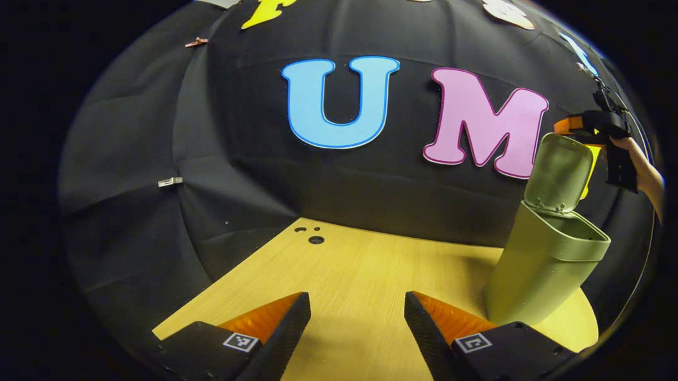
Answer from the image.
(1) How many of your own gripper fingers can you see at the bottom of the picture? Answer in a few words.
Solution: Two gripper fingers
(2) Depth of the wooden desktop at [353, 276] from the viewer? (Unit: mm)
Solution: 494 mm
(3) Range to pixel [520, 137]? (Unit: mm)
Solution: 382 mm
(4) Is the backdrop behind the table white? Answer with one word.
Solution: No
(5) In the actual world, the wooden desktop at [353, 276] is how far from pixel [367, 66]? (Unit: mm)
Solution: 651 mm
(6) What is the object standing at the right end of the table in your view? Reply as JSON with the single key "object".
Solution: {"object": "green bin with a lid"}
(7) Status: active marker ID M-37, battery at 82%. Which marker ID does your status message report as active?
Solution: The active marker ID is M-37.
